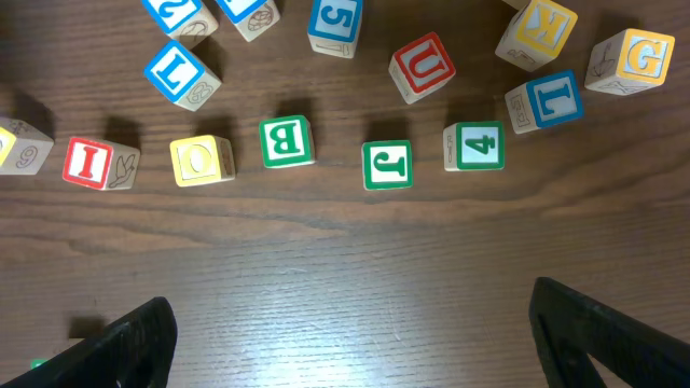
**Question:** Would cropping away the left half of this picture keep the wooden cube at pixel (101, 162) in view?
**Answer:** No.

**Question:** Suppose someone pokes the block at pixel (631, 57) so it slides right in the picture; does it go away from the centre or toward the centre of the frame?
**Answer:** Away from the centre.

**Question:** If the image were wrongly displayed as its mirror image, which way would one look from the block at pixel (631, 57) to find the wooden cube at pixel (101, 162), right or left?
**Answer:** Right.

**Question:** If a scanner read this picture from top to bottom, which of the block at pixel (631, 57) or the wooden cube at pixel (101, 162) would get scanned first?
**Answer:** The block.

